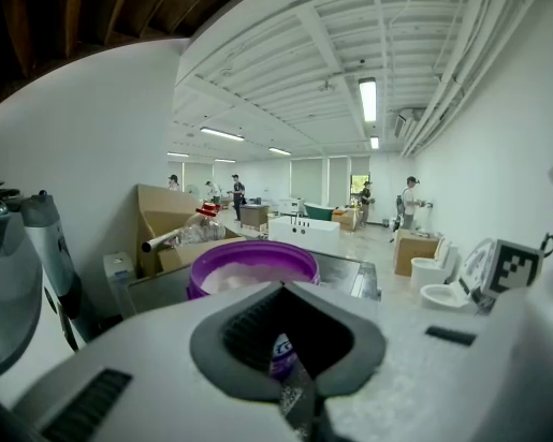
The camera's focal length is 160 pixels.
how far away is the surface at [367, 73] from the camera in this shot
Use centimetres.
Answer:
119.1
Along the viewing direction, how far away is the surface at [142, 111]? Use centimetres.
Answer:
85.3
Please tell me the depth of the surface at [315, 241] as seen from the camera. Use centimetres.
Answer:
309.2
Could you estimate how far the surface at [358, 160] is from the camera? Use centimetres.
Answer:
433.6
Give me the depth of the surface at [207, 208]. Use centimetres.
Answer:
85.2
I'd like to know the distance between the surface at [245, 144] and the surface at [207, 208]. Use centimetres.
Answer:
401.2
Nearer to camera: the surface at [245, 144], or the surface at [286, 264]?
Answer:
surface at [286, 264]
